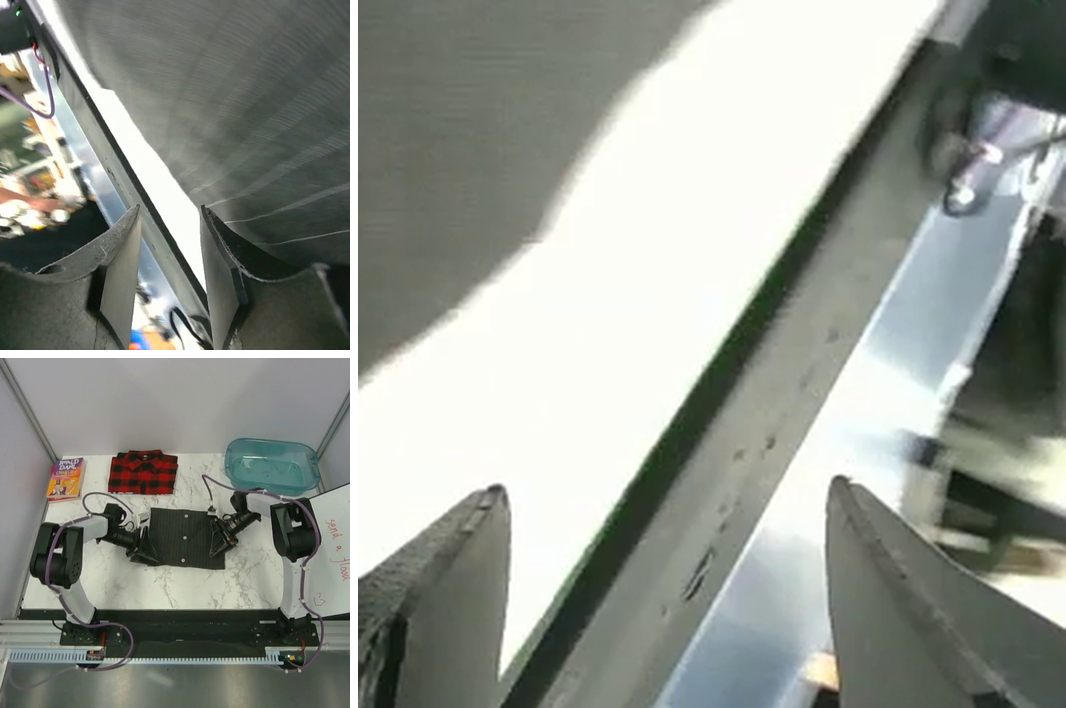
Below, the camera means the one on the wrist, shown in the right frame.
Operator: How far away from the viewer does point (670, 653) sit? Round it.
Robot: 42 centimeters
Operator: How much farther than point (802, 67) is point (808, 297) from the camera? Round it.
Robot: 10 centimeters
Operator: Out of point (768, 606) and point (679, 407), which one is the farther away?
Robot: point (768, 606)
